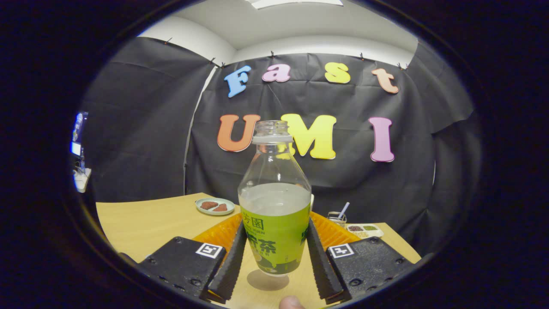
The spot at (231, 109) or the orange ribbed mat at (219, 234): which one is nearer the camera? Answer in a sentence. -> Of the spot at (231, 109) and the orange ribbed mat at (219, 234), the camera is closer to the orange ribbed mat at (219, 234).
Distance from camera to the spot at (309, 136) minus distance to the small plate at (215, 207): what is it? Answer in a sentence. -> The distance from the camera to the spot at (309, 136) exceeds that to the small plate at (215, 207) by 11.5 cm.
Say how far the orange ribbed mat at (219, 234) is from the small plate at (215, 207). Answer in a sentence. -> Taking depth into account, the orange ribbed mat at (219, 234) and the small plate at (215, 207) are 64.6 cm apart.
